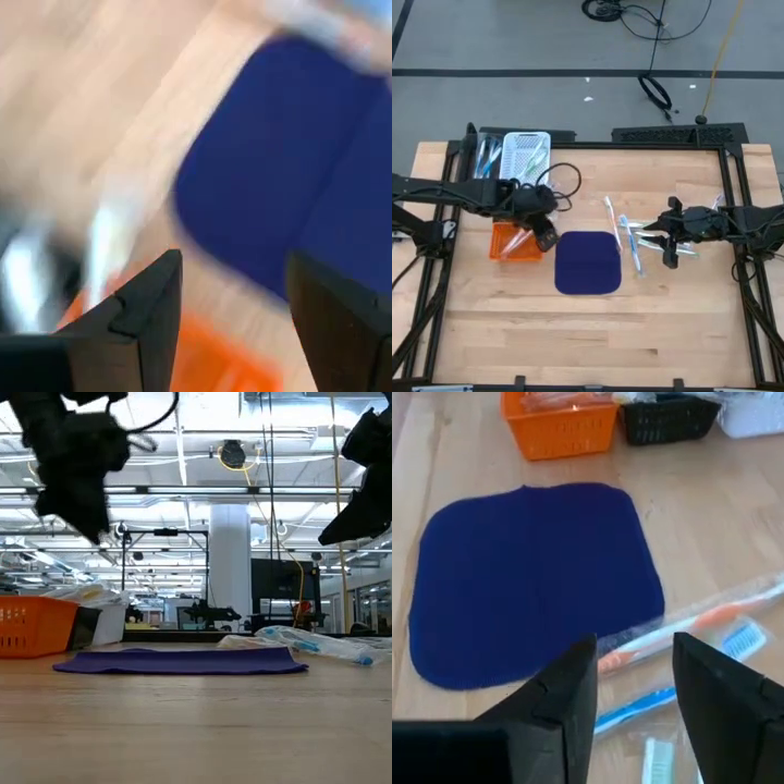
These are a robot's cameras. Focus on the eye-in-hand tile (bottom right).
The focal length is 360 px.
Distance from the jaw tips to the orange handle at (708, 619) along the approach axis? 13.6 cm
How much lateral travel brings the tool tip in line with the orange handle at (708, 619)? right: 6.8 cm
